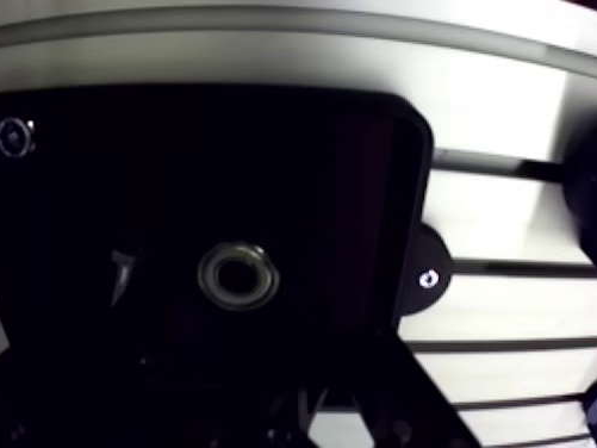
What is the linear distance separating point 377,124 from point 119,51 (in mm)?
103

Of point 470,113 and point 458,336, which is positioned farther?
point 458,336

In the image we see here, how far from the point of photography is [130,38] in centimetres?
15.6

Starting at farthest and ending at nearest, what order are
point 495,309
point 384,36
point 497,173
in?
1. point 495,309
2. point 497,173
3. point 384,36

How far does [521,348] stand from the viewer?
0.743 feet

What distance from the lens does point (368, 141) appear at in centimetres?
16.7

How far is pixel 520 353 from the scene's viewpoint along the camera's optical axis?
0.741ft

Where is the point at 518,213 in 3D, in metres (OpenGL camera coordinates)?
(0.097, 0.005, -0.186)

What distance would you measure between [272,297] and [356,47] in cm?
10.9

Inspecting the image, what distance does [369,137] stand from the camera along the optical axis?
166 mm

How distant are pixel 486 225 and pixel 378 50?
90 millimetres

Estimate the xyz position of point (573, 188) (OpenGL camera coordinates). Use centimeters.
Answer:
(11.9, 1.6, -17.2)

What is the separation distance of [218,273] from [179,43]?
3.67 inches

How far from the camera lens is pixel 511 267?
8.10 inches

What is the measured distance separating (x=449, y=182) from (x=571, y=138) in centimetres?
5.9

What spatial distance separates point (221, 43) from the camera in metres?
0.16

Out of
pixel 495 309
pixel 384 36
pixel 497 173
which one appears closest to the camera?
pixel 384 36

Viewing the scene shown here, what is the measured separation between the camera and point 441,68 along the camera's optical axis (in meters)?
0.16

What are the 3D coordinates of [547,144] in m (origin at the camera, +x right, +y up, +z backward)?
(0.105, 0.034, -0.170)

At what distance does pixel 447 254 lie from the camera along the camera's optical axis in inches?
7.36

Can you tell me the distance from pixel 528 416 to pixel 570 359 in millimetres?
53

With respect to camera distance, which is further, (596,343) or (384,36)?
(596,343)

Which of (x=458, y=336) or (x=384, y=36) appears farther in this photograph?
(x=458, y=336)
